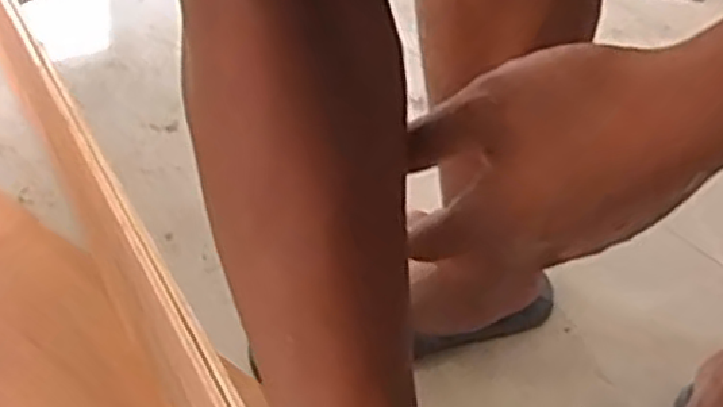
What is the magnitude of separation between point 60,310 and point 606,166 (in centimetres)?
53.4

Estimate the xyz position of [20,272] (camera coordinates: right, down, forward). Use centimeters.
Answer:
(-32.0, 6.4, 74.5)

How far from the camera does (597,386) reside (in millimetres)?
715

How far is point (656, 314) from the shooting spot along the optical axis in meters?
0.745

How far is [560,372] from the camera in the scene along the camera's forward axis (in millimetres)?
725

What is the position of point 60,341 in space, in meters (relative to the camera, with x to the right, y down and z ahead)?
(-0.259, 0.119, 0.687)

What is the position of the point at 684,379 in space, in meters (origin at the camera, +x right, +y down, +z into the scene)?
(0.241, 0.137, 0.704)

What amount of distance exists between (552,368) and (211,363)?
14.09 inches

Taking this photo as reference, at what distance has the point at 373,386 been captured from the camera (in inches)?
12.39

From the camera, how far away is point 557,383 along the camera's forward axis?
71.8 centimetres

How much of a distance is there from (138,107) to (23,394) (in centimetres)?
42.6

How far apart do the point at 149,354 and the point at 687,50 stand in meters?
0.479

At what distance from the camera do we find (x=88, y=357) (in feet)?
2.189

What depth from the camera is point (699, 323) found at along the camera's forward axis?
0.728 metres

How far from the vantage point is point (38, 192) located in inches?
33.04

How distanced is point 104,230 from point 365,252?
0.527 m

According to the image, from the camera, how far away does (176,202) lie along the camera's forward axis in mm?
842
